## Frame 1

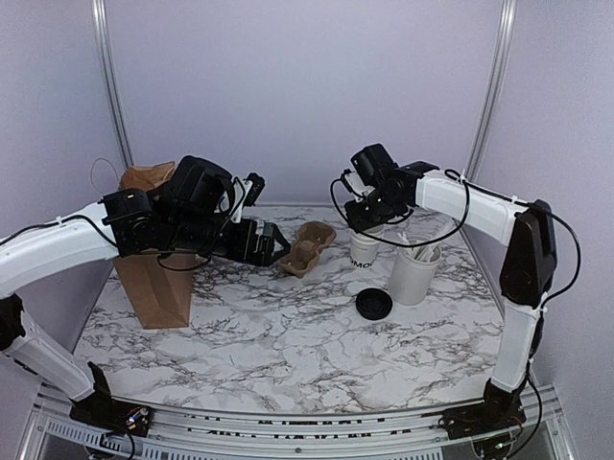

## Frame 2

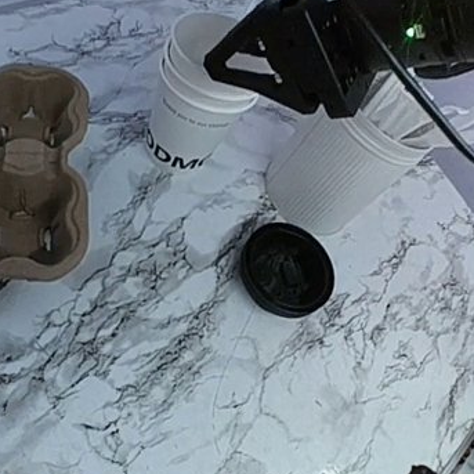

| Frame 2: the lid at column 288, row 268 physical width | 9cm |
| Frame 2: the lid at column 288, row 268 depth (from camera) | 43cm |
